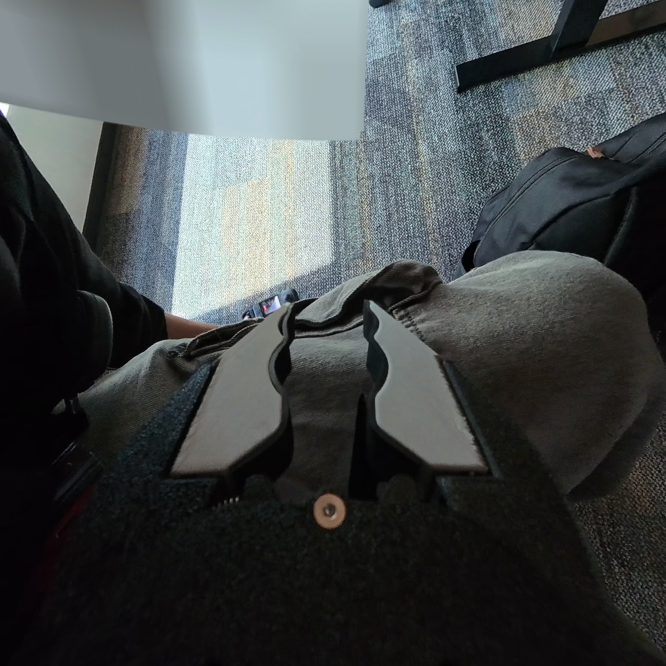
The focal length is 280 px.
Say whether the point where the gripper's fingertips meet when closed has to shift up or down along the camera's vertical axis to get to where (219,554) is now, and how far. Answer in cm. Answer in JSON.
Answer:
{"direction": "down", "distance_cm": 5.2}

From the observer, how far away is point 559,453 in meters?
0.12

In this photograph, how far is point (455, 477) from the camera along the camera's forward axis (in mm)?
61

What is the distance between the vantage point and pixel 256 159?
100.6 cm

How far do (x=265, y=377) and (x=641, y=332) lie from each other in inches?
6.71

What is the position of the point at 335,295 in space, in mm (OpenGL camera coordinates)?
(2, 23, -172)

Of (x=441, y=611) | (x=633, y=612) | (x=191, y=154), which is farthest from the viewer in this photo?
(x=191, y=154)

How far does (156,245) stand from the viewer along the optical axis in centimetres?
105.1

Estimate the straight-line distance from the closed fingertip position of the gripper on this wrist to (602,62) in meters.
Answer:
1.16

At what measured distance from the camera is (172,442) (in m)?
0.07

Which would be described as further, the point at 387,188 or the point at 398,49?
the point at 398,49

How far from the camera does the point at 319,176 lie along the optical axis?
918 millimetres

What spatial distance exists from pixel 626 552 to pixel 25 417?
930mm

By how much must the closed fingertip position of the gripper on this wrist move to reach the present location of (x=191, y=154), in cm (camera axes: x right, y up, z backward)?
(-55.5, 68.9, -94.9)

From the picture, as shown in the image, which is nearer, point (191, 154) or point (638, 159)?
point (638, 159)

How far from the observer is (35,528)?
139 mm

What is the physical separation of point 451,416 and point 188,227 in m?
1.18

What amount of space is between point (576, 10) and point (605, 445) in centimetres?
110.4

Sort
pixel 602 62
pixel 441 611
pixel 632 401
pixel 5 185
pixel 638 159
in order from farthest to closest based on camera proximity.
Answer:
pixel 602 62 > pixel 638 159 > pixel 5 185 > pixel 632 401 > pixel 441 611

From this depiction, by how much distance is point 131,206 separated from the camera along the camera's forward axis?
44.54 inches

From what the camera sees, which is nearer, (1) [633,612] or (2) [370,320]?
(2) [370,320]

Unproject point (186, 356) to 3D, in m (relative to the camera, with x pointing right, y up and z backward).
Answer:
(-0.098, -0.016, -0.187)

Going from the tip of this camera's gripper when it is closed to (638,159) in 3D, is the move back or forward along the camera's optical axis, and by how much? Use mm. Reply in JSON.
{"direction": "forward", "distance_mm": 158}

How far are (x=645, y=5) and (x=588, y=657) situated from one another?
1.36 m

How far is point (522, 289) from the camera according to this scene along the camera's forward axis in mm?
149

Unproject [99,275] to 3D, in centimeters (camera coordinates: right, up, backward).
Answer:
(-24.2, 5.9, -28.9)

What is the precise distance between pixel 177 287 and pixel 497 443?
110.7 cm
